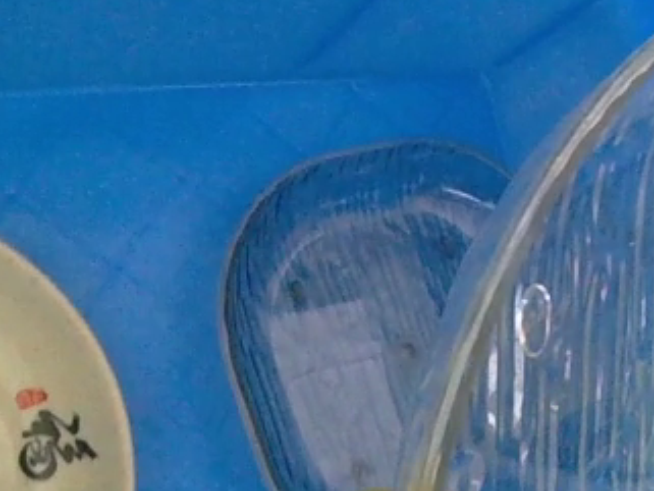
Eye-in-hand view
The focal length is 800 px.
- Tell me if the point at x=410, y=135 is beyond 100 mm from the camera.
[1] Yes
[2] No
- [1]
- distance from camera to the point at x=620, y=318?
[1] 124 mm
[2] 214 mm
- [1]
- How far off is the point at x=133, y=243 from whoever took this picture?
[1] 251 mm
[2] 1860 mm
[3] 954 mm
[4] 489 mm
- [1]
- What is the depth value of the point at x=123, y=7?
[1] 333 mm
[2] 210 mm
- [2]
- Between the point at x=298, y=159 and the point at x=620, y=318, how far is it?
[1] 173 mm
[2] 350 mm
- [1]
